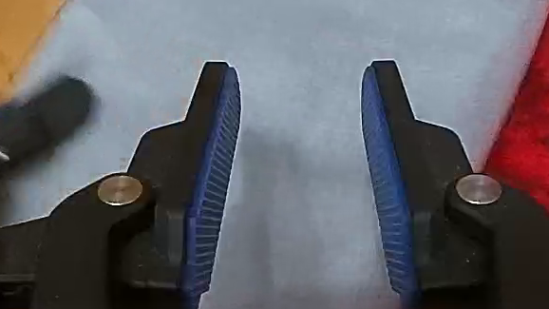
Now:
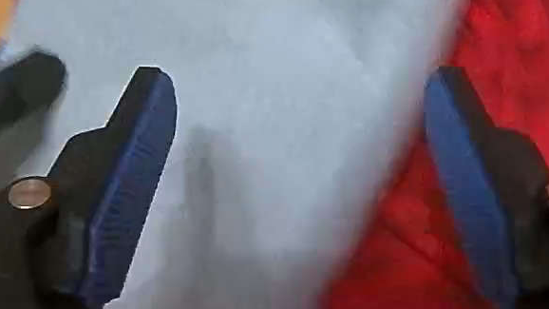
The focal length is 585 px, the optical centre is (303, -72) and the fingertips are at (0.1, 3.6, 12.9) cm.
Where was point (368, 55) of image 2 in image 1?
[477, 39]
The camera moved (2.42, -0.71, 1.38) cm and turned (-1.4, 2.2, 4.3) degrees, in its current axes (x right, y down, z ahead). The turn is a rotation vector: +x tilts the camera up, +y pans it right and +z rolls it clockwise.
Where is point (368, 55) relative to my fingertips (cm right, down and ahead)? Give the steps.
Match in image 1: (477, 39)
Lens distortion: small
Corrected for the turn = (477, 39) rotated by (1.4, -2.2, -4.3) degrees = (459, 11)
Shift in x = 459 - 368 = 91 px
Pixels from centre = 459 - 303 = 156 px
Depth = (focal length * move right - pixels from centre * move ahead) / shift = (585 * 2.42 - 156 * 1.38) / 91 = (1415.7 - 215.28) / 91 = 1200.42 / 91 = 13.2 cm
Right of the camera = (x - centre x) * depth / focal length = (368 - 303) * 13.2 / 585 = 1.5 cm
Down from the camera = (y - centre y) * depth / focal length = (55 - (-72)) * 13.2 / 585 = 2.9 cm
From the fingertips = (right, down, depth) - fingertips = (1.5, 2.9, 13.2) - (0.1, 3.6, 12.9) = (1.4, -0.7, 0.3) cm
Would the fingertips close on that exact spot? yes
